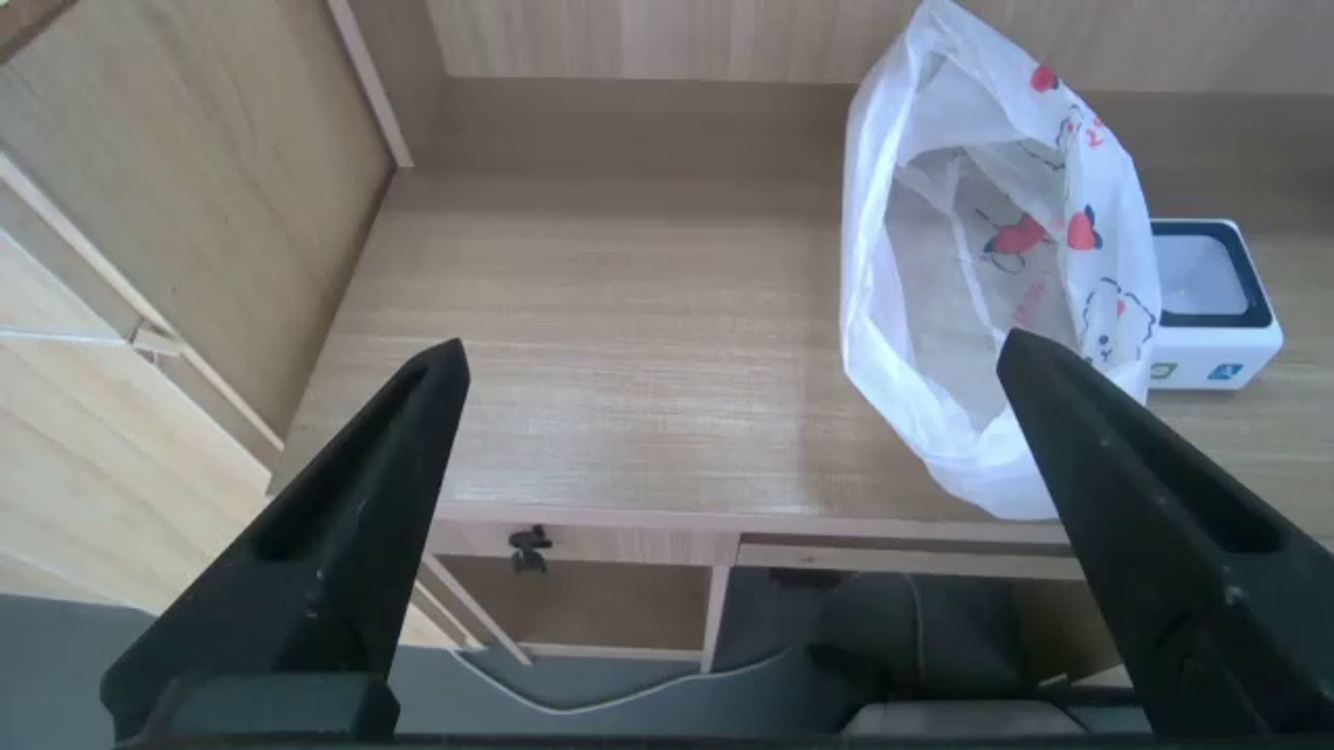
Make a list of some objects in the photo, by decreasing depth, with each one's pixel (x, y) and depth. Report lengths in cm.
- white plastic bag: [984, 198]; 58.8 cm
- white box: [1218, 323]; 46.3 cm

